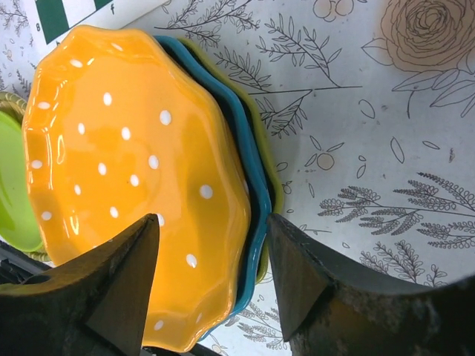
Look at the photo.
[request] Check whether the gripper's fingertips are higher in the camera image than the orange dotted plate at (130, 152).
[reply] nope
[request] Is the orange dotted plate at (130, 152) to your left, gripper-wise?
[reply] yep
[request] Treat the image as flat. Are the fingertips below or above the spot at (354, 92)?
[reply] below
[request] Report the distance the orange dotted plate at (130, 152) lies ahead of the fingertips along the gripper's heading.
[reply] approx. 0.056 m
